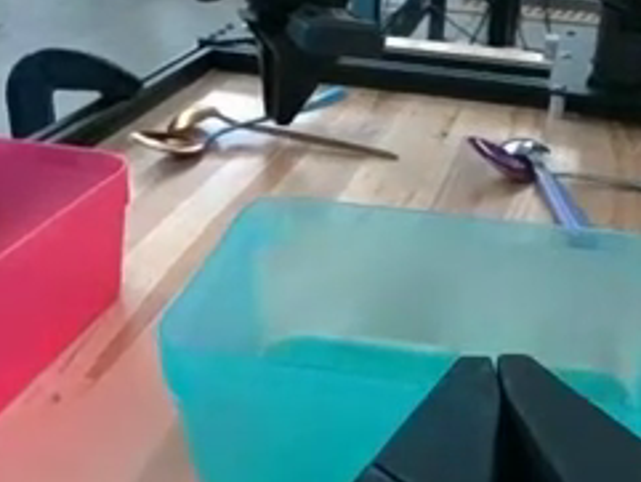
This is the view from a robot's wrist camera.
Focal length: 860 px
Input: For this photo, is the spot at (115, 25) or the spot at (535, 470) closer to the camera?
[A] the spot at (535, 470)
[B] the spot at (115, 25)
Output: [A] the spot at (535, 470)
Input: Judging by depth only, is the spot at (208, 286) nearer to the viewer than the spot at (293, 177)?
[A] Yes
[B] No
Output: [A] Yes
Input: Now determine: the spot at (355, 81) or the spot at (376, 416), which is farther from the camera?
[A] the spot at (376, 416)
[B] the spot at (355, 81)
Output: [B] the spot at (355, 81)
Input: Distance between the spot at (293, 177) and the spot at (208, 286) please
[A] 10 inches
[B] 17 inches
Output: [A] 10 inches
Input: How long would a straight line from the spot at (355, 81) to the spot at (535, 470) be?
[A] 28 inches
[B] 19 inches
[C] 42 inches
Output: [A] 28 inches
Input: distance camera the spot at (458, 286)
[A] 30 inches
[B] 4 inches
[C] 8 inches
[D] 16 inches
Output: [D] 16 inches
